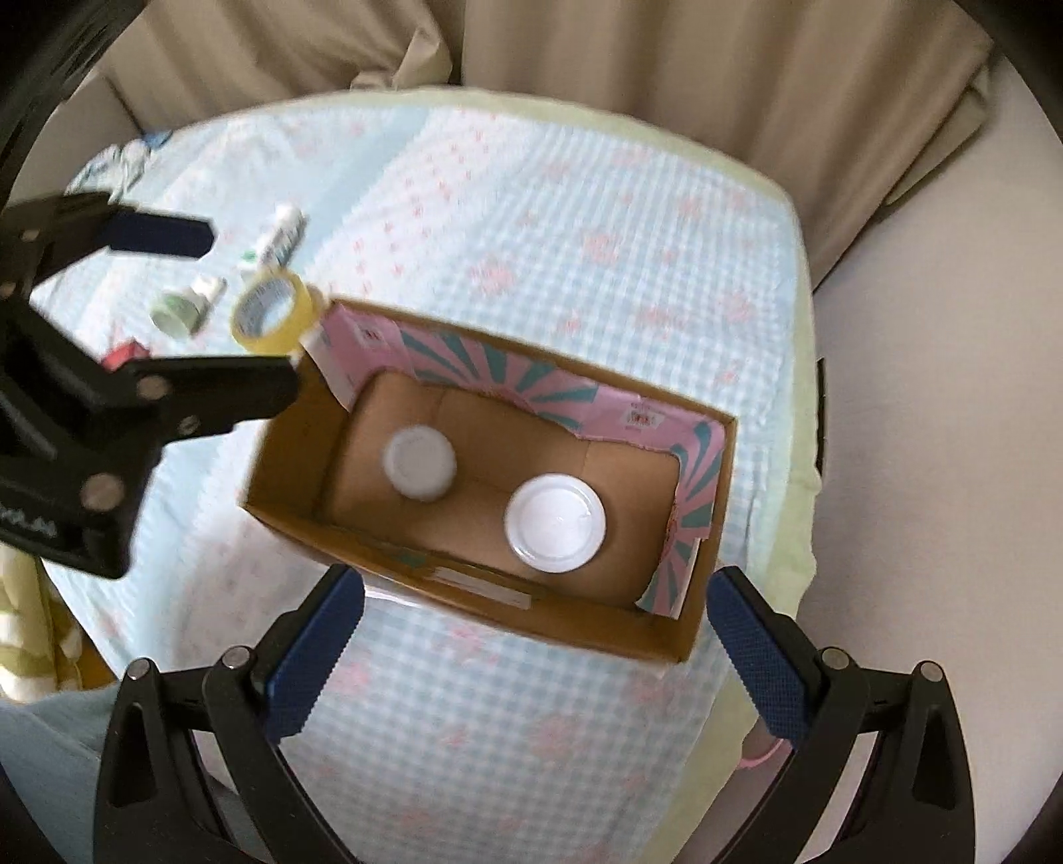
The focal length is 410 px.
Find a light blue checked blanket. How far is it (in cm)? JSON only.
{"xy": [452, 739], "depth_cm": 26.5}
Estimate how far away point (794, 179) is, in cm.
47.9
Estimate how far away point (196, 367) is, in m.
0.065
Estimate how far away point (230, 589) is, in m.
0.291
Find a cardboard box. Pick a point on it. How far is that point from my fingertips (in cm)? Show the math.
Where the fingertips would meet: pixel (535, 567), depth ≈ 12.9 cm
Cardboard box: pixel (319, 487), depth ≈ 30.9 cm
Forward = object depth - fingertip depth = 30.9 - 12.9 = 18.0 cm
Right of the fingertips ≈ -17.9 cm
Down from the fingertips ≈ -0.9 cm
Straight-line distance = √(forward² + right² + down²) = √(18.0² + (-17.9)² + (-0.9)²) = 25.4 cm
